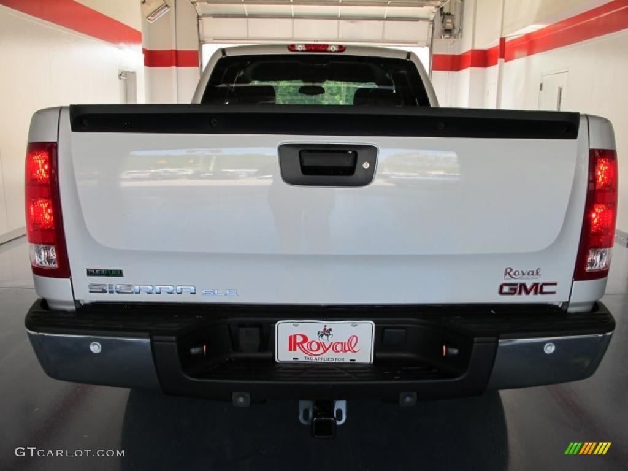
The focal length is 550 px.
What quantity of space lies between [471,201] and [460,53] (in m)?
15.4

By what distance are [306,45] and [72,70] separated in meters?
5.92

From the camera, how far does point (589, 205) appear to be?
5.63ft

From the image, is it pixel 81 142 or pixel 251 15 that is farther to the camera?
pixel 251 15

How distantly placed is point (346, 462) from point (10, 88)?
19.6ft

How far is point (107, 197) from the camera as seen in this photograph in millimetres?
1649

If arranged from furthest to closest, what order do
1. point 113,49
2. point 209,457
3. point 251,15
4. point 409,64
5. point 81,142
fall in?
point 251,15 → point 113,49 → point 409,64 → point 209,457 → point 81,142

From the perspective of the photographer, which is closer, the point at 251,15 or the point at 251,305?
the point at 251,305

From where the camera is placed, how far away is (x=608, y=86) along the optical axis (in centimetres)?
726

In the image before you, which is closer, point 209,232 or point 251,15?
point 209,232

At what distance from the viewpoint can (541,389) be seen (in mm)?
2898

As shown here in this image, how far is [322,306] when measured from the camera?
69.6 inches

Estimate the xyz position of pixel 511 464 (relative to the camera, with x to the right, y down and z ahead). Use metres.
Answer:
(0.78, 0.91, 2.20)

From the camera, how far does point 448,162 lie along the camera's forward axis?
1651 mm

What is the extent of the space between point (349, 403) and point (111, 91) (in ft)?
28.7

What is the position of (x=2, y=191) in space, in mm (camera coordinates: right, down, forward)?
(-3496, -498, 6188)

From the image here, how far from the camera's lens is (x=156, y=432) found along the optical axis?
7.89 ft

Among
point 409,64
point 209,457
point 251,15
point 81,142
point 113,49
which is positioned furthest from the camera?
point 251,15

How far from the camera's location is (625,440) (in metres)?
2.40

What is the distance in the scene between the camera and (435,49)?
15.8 metres

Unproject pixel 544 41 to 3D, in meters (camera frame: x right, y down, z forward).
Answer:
(4.09, -3.44, 9.79)

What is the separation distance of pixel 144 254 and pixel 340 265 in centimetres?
61

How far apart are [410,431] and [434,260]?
107 cm
